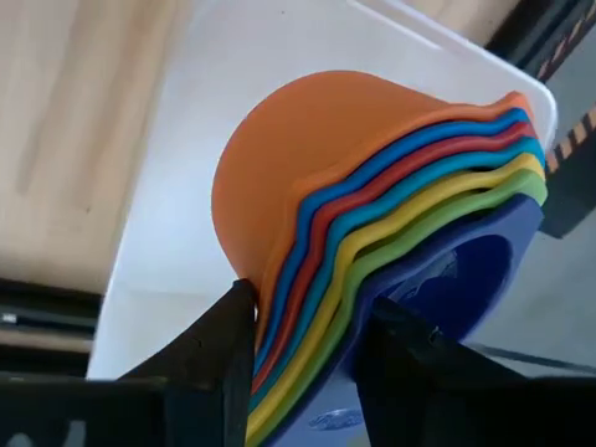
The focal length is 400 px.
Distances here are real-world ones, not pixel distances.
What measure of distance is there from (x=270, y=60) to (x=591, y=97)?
0.724 feet

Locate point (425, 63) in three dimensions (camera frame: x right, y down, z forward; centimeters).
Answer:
(6.8, -8.6, 22.3)

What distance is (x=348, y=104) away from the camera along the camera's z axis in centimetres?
10.2

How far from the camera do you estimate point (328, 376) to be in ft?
0.283

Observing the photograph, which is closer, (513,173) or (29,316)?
(513,173)

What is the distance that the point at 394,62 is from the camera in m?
0.217

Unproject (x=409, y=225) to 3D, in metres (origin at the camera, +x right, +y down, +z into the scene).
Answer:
(0.022, 0.000, 0.083)

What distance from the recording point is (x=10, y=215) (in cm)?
19.7

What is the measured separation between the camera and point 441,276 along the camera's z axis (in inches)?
4.60

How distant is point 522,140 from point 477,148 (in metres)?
0.013

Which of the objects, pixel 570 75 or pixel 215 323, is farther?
pixel 570 75

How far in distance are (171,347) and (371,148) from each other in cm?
5.3

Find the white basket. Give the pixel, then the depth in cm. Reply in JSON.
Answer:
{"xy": [181, 186], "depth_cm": 21.7}

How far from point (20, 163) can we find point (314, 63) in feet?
0.501

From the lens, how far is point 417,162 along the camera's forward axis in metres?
0.083

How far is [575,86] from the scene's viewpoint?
0.266 metres

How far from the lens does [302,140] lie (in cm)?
10.0
